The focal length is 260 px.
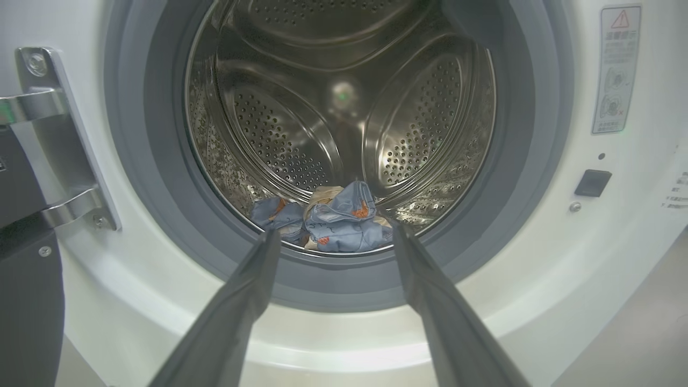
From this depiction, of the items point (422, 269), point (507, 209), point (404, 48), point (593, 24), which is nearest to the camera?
point (422, 269)

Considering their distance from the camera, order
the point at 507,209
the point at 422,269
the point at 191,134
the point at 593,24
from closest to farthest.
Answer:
1. the point at 422,269
2. the point at 593,24
3. the point at 507,209
4. the point at 191,134

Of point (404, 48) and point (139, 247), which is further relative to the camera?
point (404, 48)

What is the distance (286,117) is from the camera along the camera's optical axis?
55.0 cm

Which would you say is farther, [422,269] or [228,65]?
[228,65]

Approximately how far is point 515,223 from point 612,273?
0.11 meters

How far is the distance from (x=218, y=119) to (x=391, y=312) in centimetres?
48.4

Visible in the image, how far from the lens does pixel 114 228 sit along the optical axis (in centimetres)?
23.3

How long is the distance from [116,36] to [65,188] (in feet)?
0.43

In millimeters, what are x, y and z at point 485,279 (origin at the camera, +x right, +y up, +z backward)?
(144, -73, -263)

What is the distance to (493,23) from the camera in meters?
0.17

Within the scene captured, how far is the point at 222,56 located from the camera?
0.49 m

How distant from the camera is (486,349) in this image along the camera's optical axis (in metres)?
0.06

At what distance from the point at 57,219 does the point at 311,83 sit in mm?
432

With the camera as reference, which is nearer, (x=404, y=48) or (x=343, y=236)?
(x=343, y=236)

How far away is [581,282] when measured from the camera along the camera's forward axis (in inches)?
9.36

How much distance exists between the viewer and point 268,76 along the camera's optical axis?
1.666 ft

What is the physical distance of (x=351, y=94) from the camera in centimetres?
51.8

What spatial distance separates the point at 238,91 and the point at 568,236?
0.57 metres

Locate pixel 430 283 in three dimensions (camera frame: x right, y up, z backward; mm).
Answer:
(25, -22, -74)

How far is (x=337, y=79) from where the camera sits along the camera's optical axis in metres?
0.51

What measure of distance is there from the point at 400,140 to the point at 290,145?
0.24 metres

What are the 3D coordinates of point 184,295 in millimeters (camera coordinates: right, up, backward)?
(-172, -98, -287)
